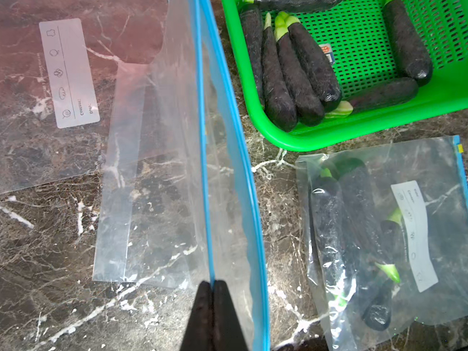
Suppose the arm on whichever side of the frame is closer handles the bag at 401,265. Is that the left-side arm? No
Along a one-metre shelf, which could you line up fewer of, end to end: the dark eggplant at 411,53 or the bag at 401,265? The bag
With the dark eggplant in the right hand and the bag at 401,265 in the left, each pinched across its width, which hand has the smaller gap between its fingers, right arm or left arm? Right arm
